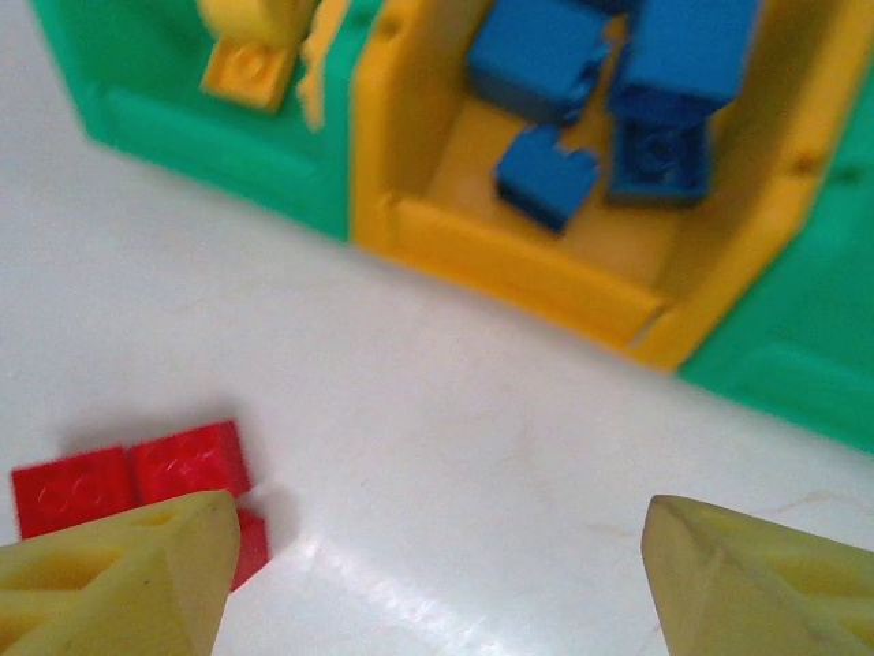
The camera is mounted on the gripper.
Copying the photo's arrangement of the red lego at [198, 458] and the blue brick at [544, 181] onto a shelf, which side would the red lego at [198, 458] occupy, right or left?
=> left
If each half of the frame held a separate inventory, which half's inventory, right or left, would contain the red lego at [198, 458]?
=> left
